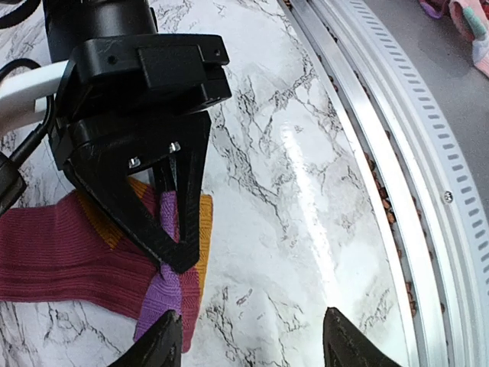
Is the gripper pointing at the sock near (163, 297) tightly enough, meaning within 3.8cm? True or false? False
